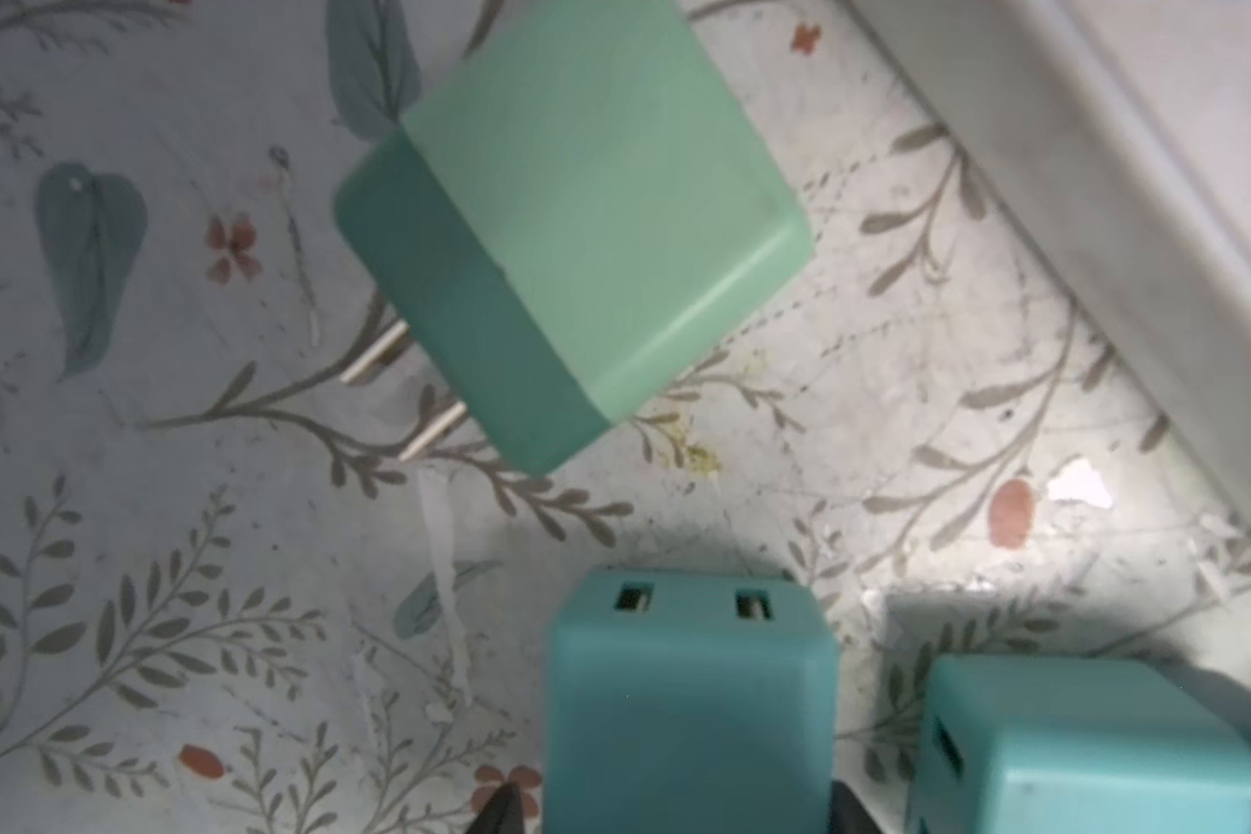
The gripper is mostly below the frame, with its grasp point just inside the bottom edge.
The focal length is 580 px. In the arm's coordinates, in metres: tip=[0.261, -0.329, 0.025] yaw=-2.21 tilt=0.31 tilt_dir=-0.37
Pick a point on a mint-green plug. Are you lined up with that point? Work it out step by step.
Mint-green plug: pixel (575, 242)
Where the gripper would land: (664, 821)
Gap right in the picture ≈ -0.009 m
Gap up in the picture ≈ 0.081 m
Picture right, in the arm's axes = (cos(yaw), sin(yaw)) = (cos(-2.21), sin(-2.21)) = (-0.597, -0.803)
Picture up, in the arm's axes = (-sin(yaw), cos(yaw)) = (0.803, -0.597)
Move = gap right × picture right + gap up × picture up = -0.009 × (-0.597, -0.803) + 0.081 × (0.803, -0.597) = (0.070, -0.041) m
Target = tip + move = (0.261, -0.329) + (0.070, -0.041) = (0.331, -0.370) m
Length of the move = √(0.070² + (-0.041)²) = 0.081 m
Lined up (within 0.02 m)? 0.081 ≥ 0.02, so no
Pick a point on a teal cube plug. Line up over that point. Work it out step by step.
Teal cube plug: pixel (686, 756)
Where the gripper would land: (664, 821)
Gap right in the picture ≈ 0.004 m
Gap up in the picture ≈ 0.020 m
Picture right, in the arm's axes = (cos(yaw), sin(yaw)) = (cos(-2.21), sin(-2.21)) = (-0.597, -0.803)
Picture up, in the arm's axes = (-sin(yaw), cos(yaw)) = (0.803, -0.597)
Move = gap right × picture right + gap up × picture up = 0.004 × (-0.597, -0.803) + 0.020 × (0.803, -0.597) = (0.014, -0.015) m
Target = tip + move = (0.261, -0.329) + (0.014, -0.015) = (0.275, -0.344) m
Length of the move = √(0.014² + (-0.015)²) = 0.021 m
Lined up already (within 0.02 m)? 0.021 ≥ 0.02, so no
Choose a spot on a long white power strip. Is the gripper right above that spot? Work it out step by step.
Long white power strip: pixel (1178, 242)
Where the gripper would land: (664, 821)
Gap right in the picture ≈ 0.054 m
Gap up in the picture ≈ 0.079 m
Picture right, in the arm's axes = (cos(yaw), sin(yaw)) = (cos(-2.21), sin(-2.21)) = (-0.597, -0.803)
Picture up, in the arm's axes = (-sin(yaw), cos(yaw)) = (0.803, -0.597)
Move = gap right × picture right + gap up × picture up = 0.054 × (-0.597, -0.803) + 0.079 × (0.803, -0.597) = (0.031, -0.091) m
Target = tip + move = (0.261, -0.329) + (0.031, -0.091) = (0.292, -0.420) m
Length of the move = √(0.031² + (-0.091)²) = 0.096 m
Lined up (within 0.02 m)? 0.096 ≥ 0.02, so no
